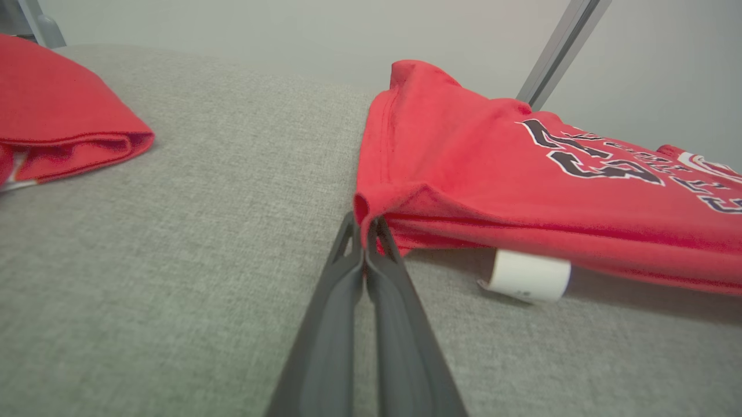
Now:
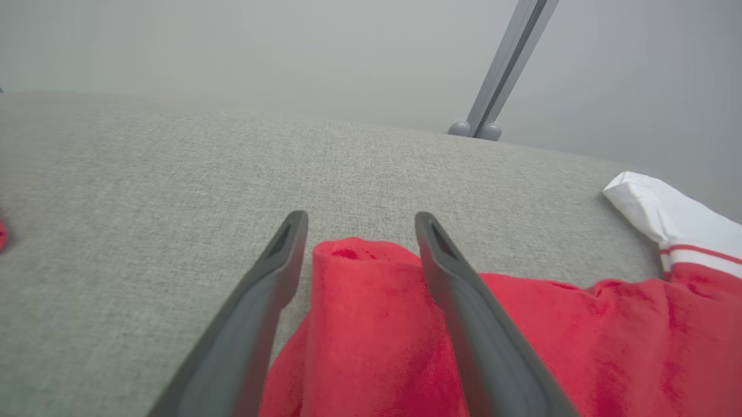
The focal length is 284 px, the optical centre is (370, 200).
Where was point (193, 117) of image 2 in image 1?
[279, 76]
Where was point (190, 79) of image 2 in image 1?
[245, 57]
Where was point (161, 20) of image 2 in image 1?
out of view
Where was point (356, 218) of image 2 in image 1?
hidden
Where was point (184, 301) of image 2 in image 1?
[309, 200]
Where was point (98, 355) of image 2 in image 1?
[249, 227]
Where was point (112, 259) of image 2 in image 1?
[243, 165]
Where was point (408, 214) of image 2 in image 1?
hidden
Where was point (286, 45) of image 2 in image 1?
[339, 30]
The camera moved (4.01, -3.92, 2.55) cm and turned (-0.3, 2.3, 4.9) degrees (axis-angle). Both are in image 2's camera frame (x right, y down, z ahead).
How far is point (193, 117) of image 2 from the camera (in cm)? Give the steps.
In image 1: (279, 76)
Lens distortion: small
Corrected for the turn = (279, 76) rotated by (0.3, -2.3, -4.9) degrees = (255, 81)
Disparity in x = 255 - 193 = 62 px
Pixels from centre = 255 - 370 = -115 px
Depth = (focal length × move right - pixels from centre × move ahead) / disparity = (284 × 4.01 - (-115) × 2.55) / 62 = (1138.84 - (-293.25)) / 62 = 1432.09 / 62 = 23.1 cm
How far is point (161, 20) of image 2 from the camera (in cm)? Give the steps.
In image 1: out of view, so can't triangulate
Depth by eye ≈ 44.0 cm
